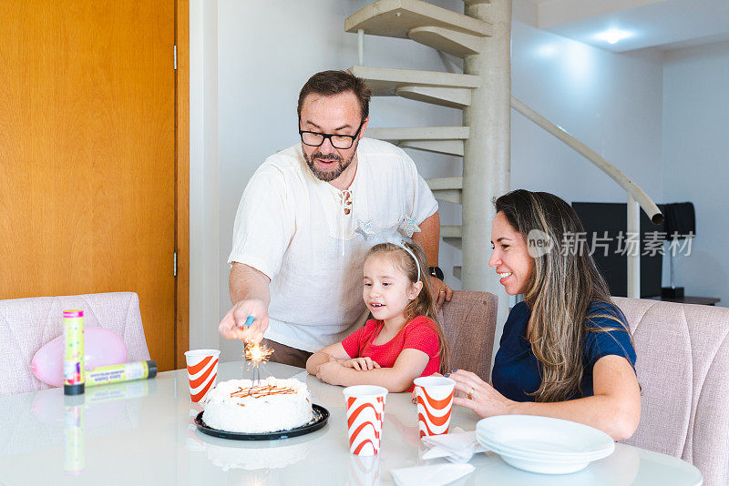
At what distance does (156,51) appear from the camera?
2992mm

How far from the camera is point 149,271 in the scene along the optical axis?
2.99m

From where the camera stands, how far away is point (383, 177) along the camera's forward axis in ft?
7.26

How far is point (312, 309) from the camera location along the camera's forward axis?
6.93 feet

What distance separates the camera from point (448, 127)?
3.66m

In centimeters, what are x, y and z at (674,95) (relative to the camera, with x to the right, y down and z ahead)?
(314, -150, 667)

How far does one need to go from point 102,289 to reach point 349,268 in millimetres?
1299

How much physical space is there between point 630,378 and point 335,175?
1.07m

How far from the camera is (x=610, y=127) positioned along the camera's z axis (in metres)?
6.11

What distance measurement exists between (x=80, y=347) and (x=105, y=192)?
56.9 inches

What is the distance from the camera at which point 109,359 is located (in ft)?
5.96

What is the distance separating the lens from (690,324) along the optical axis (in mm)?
1462

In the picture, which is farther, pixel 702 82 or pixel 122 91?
pixel 702 82

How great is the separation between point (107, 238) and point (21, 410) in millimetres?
1504

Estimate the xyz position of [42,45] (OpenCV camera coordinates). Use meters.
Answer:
(-1.29, -0.79, 2.64)

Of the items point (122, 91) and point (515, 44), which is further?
point (515, 44)

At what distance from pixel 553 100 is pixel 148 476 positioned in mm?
4916

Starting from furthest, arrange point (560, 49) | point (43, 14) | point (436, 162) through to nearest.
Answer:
point (560, 49), point (436, 162), point (43, 14)

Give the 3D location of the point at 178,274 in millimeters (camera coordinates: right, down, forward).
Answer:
(-872, 147, 3084)

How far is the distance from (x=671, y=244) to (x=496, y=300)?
543 cm

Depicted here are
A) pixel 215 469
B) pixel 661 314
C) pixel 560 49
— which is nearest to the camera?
pixel 215 469

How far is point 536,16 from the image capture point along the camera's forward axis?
509 centimetres
